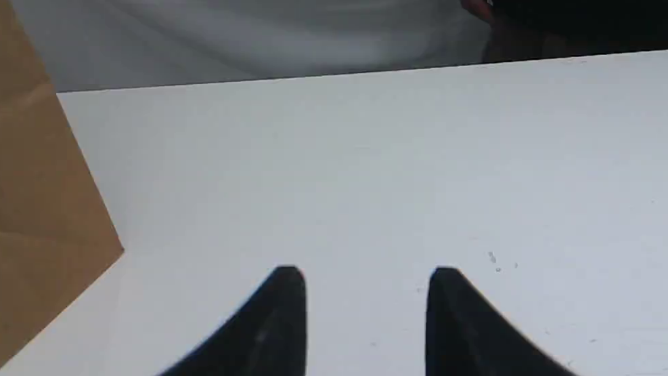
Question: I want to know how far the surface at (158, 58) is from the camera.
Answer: 111.1 cm

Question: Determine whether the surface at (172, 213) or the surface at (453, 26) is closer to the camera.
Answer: The surface at (172, 213)

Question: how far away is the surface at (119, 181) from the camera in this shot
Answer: 57.7 cm

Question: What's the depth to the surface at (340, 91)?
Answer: 68.0 cm

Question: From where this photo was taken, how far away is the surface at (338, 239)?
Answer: 45.9 cm

